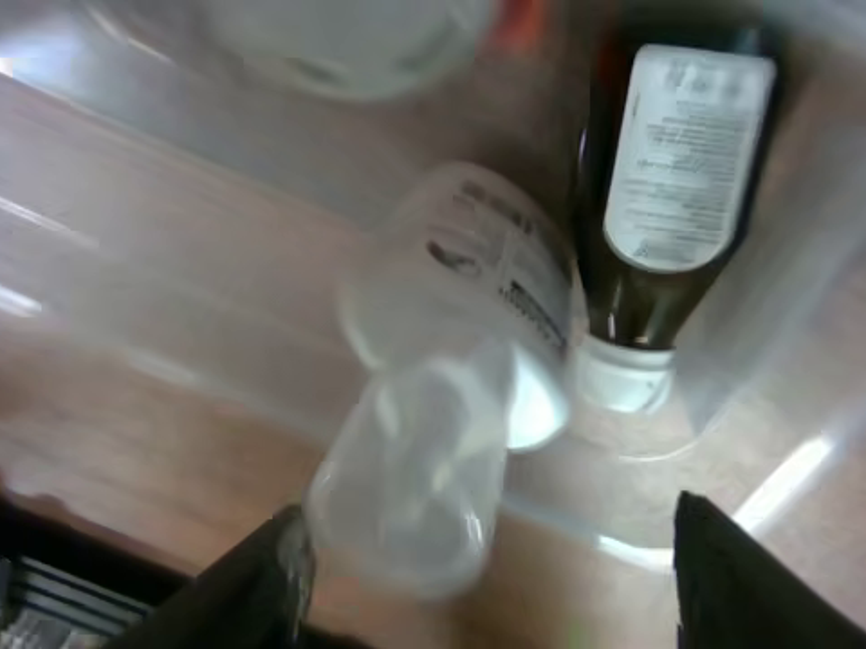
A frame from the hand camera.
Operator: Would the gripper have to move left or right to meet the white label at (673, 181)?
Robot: right
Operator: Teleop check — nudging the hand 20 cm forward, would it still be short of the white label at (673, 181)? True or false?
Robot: false
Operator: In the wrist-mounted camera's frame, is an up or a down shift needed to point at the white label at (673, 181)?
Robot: up
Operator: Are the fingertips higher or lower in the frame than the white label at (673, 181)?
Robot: lower
